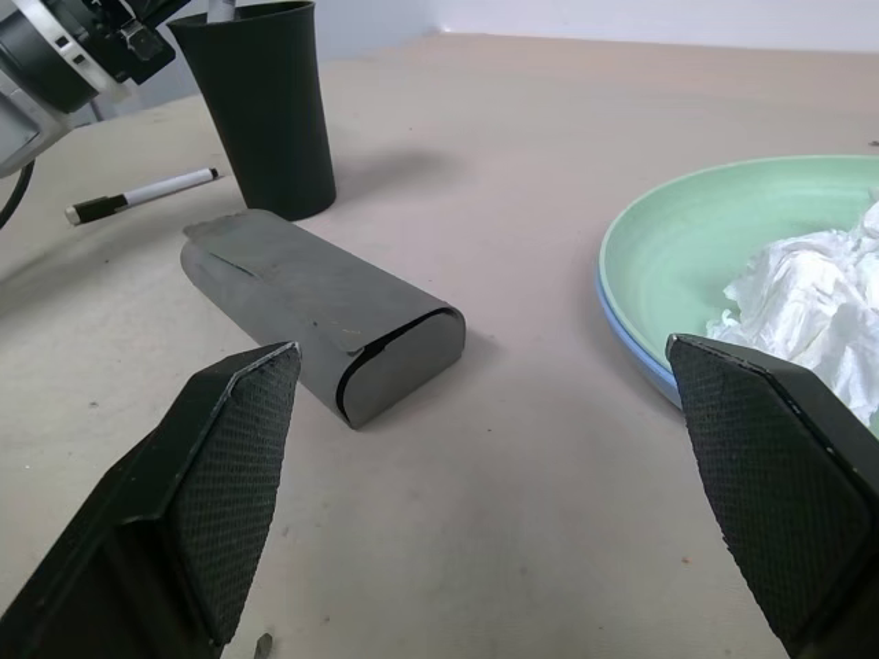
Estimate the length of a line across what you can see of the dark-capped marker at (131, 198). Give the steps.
Actual size ≈ 11.0 cm
Edges: (68, 217), (218, 174)
Apparent size = √((218 - 68)² + (217 - 174)²) = 156 px
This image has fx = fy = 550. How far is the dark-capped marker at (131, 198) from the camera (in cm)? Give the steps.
Distance from the camera = focal length · actual size / apparent size = 550 · 11.0 / 156 = 38.8 cm
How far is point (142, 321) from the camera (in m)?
0.28
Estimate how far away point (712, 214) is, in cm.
26.1
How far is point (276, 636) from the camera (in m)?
0.14
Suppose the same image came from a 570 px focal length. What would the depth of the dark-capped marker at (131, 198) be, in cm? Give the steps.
Distance from the camera = focal length · actual size / apparent size = 570 · 11.0 / 156 = 40.2 cm
